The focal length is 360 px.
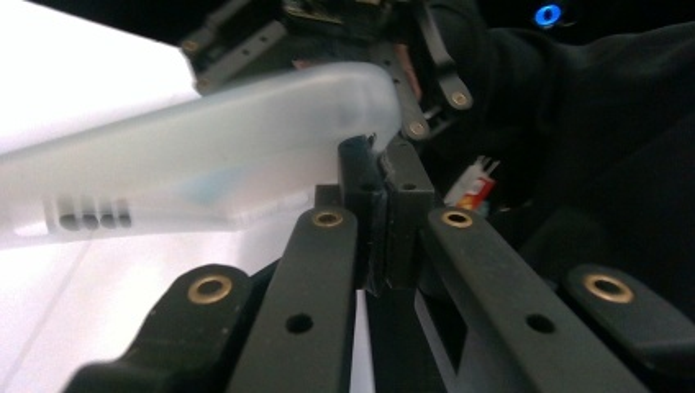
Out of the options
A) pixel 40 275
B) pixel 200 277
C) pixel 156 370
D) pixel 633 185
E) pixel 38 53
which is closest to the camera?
pixel 156 370

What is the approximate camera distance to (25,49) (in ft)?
1.15

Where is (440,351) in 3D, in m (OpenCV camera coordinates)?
(0.020, 0.034, 0.077)

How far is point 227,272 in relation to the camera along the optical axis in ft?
0.22

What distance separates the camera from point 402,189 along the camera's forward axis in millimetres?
88

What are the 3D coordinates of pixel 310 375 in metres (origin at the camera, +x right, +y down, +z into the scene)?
(-0.005, 0.023, 0.046)

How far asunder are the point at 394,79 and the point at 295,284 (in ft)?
0.39

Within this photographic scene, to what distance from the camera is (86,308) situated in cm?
21.0

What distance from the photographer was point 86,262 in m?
0.23

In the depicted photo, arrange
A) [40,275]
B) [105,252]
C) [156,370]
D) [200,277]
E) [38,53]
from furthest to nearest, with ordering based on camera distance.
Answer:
[38,53], [105,252], [40,275], [200,277], [156,370]

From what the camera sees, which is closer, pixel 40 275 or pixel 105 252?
pixel 40 275

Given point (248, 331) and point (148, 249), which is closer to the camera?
point (248, 331)

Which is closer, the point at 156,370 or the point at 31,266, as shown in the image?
the point at 156,370

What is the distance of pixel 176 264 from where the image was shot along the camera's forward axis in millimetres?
251

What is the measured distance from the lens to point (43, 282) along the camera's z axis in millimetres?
213

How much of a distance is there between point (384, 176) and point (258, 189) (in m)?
0.07

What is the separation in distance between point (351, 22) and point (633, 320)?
0.499 feet

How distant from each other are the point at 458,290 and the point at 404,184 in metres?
0.03

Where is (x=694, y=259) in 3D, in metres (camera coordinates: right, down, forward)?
(0.222, 0.041, 0.225)

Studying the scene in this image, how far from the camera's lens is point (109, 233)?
245 millimetres

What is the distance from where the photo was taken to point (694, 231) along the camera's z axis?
22.8 cm

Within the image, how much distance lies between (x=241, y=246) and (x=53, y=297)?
0.12 meters

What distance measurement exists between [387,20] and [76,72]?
13.81 inches
